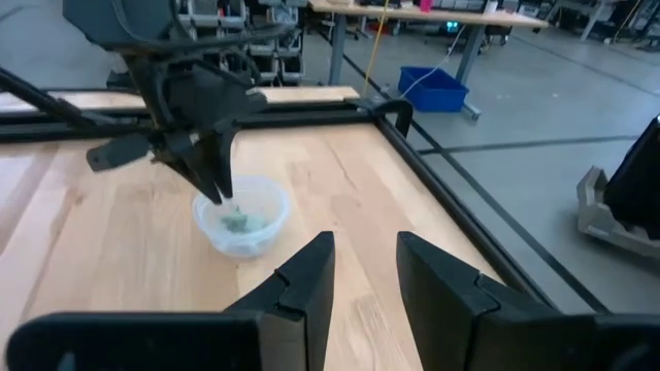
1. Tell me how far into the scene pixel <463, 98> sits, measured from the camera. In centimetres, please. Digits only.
270.6
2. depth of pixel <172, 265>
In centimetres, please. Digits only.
36.2
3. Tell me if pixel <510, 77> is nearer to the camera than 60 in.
No.
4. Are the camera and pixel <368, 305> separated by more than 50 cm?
No.
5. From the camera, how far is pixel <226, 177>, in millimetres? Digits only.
353
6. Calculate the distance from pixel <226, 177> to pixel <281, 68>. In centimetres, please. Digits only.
198.3
